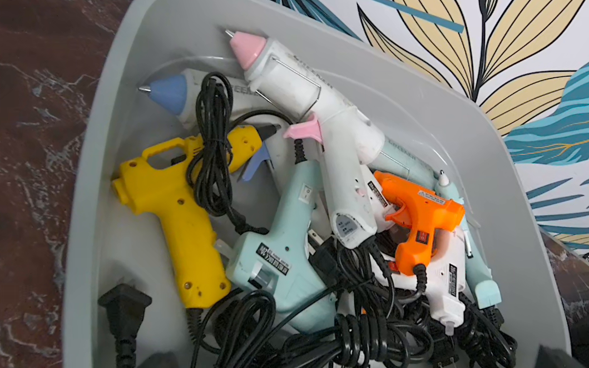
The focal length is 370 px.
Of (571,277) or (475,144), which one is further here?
(571,277)

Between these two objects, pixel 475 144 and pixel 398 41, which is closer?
pixel 398 41

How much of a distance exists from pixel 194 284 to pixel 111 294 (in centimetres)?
4.7

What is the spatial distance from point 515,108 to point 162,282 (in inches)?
18.71

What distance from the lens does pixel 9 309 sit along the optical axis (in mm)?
248

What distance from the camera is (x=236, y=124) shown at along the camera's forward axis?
31.5 centimetres

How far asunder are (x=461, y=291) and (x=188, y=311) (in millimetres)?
243

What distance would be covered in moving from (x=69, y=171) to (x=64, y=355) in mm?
146

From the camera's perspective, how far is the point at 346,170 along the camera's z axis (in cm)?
28.9

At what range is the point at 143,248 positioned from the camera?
0.281 meters

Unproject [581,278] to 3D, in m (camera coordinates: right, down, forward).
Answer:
(0.539, 0.168, 0.635)

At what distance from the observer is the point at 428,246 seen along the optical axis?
0.311 meters

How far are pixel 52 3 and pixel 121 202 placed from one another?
173 mm

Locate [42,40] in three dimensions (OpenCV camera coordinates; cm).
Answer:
(-18.6, -10.3, 31.1)

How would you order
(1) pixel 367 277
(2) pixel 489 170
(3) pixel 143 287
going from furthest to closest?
(2) pixel 489 170 → (1) pixel 367 277 → (3) pixel 143 287

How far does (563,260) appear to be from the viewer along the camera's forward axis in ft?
2.054

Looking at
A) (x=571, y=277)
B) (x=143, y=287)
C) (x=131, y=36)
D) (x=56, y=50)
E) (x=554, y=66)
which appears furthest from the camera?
(x=571, y=277)

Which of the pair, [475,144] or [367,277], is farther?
[475,144]

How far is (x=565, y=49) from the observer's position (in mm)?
397

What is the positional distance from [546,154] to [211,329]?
1.753 feet

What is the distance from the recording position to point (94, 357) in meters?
0.186

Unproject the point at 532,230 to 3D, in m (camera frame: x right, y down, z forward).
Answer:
(0.300, 0.055, 0.431)

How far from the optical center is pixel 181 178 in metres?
0.285
